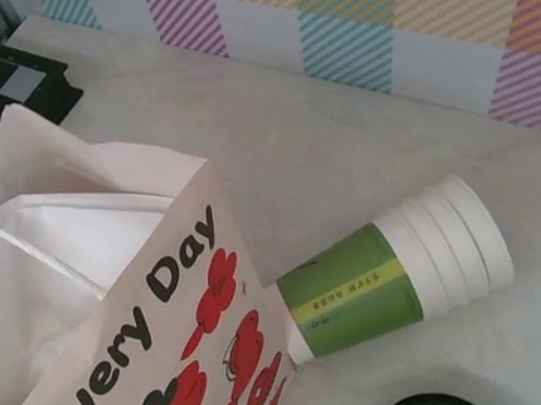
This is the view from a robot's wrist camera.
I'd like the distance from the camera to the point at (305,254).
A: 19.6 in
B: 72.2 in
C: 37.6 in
A
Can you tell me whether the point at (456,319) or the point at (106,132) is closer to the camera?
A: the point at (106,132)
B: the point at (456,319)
B
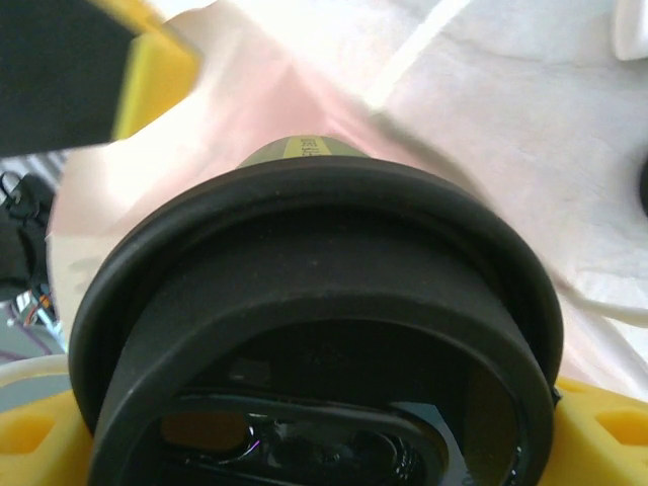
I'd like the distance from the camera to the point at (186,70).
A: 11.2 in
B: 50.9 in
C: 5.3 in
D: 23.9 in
C
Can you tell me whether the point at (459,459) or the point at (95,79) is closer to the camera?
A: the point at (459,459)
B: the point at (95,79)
A
